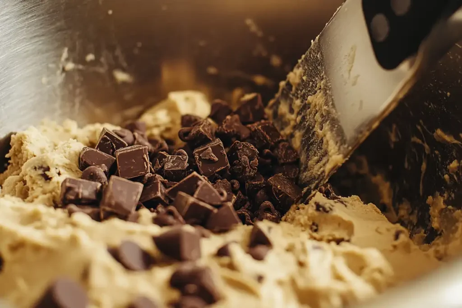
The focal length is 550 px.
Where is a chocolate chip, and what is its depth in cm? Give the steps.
Position in the image: (179, 244)
Edge pixels: (153, 238), (200, 248)
Apparent size = √((200 − 153)² + (248 − 238)²) = 48 px
Actual size ≈ 1.3 cm
Distance = focal length × actual size / apparent size = 550 × 1.3 / 48 = 14.9 cm
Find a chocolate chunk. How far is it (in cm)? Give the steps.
Position in the image: (196, 282)
Edge pixels: (173, 272), (221, 296)
Apparent size = √((221 − 173)² + (296 − 272)²) = 54 px
Actual size ≈ 1.3 cm
Distance = focal length × actual size / apparent size = 550 × 1.3 / 54 = 13.2 cm
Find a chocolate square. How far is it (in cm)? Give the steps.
Position in the image: (121, 195)
Edge pixels: (100, 207), (142, 184)
Apparent size = √((142 − 100)² + (207 − 184)²) = 48 px
Actual size ≈ 1.5 cm
Distance = focal length × actual size / apparent size = 550 × 1.5 / 48 = 17.2 cm
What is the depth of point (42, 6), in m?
0.202
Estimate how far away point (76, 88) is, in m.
0.222
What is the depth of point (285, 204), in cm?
19.6
